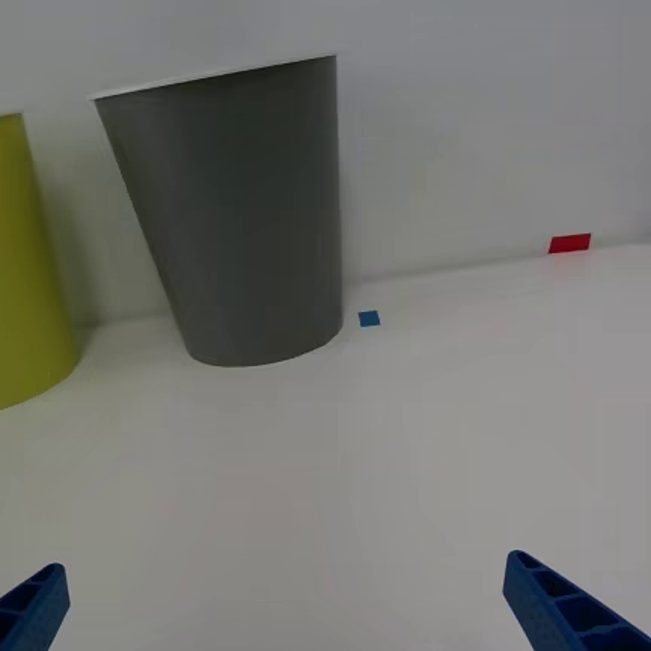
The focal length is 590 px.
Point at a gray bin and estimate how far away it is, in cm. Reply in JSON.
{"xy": [244, 222], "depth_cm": 45.8}
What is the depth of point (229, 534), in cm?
33.6
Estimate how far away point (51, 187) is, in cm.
60.4
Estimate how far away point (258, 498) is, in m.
0.360
